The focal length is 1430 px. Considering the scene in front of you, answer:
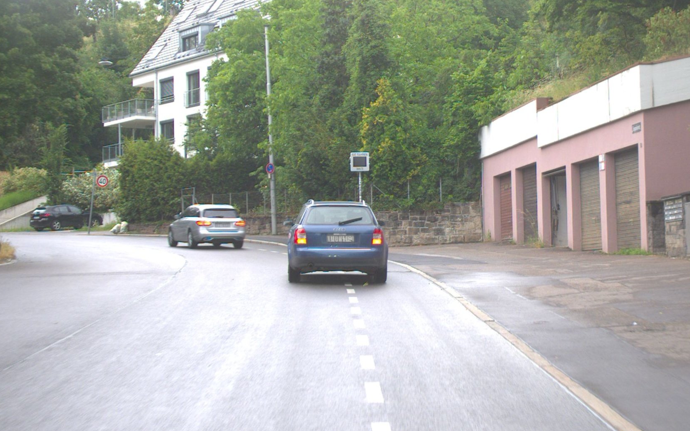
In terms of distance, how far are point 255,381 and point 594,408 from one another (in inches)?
109

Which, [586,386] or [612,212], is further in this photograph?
[612,212]

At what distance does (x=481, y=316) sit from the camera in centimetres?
1761

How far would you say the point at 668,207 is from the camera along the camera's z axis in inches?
1245

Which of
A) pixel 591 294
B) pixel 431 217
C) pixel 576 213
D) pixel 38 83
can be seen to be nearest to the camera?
pixel 591 294

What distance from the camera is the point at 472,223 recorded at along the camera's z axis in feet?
158

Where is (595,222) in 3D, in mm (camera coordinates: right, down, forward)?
(6589, 184, 37603)

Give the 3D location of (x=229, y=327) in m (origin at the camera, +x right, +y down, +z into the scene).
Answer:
(-1.30, 1.25, 16.06)

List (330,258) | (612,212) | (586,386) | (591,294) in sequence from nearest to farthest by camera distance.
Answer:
(586,386), (591,294), (330,258), (612,212)

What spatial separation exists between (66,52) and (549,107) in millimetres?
17229

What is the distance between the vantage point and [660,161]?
31.9 m

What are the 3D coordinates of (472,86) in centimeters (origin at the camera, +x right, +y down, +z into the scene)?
(427, -428, 4789)

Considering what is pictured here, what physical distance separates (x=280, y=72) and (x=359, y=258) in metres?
35.1

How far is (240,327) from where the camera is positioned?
16.1 metres

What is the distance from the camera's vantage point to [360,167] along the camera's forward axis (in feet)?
166

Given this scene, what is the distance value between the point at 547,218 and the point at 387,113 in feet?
33.4

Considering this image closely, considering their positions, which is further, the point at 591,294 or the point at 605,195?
the point at 605,195

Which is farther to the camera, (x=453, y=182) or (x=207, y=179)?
(x=207, y=179)

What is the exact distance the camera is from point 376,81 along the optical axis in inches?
1989

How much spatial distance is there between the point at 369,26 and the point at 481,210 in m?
8.72

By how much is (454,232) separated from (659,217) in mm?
16825

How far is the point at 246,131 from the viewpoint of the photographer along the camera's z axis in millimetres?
68637

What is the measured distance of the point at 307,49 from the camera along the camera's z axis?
56056mm
